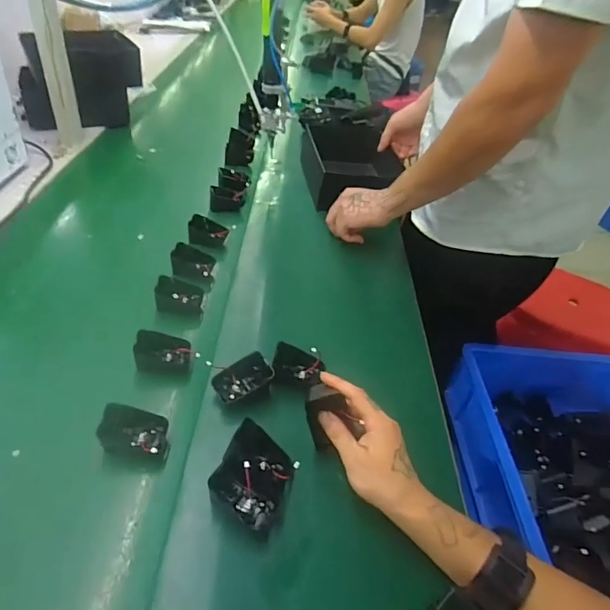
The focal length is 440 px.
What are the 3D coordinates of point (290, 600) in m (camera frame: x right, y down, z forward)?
(-0.014, 0.257, 0.395)

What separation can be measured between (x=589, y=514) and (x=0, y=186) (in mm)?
1106

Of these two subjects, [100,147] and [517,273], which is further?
[100,147]

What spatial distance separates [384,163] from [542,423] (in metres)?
0.658

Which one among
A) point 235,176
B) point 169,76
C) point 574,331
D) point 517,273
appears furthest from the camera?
point 169,76

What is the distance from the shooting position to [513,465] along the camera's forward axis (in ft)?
2.280

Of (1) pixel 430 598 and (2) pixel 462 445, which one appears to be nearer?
(1) pixel 430 598

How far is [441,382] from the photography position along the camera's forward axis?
0.930m

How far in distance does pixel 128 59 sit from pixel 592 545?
3.907ft

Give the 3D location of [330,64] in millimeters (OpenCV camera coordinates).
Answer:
(88, -876, 1587)

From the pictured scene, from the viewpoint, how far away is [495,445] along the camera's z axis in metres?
0.721

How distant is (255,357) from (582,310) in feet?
3.215

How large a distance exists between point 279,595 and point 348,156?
96.0 centimetres

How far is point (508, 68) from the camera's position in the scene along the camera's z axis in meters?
0.493

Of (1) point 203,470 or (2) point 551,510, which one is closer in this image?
(1) point 203,470

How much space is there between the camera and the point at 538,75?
0.481 m

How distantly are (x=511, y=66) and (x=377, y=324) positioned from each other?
35.7 centimetres

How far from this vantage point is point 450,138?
1.880 feet

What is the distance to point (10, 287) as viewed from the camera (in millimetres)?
602

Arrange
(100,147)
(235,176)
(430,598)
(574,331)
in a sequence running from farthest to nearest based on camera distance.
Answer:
(574,331), (100,147), (235,176), (430,598)

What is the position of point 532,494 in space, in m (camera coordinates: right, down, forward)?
(0.323, 0.271, 0.673)

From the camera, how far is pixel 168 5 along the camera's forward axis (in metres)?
1.975

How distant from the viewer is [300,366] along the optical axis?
0.564 metres
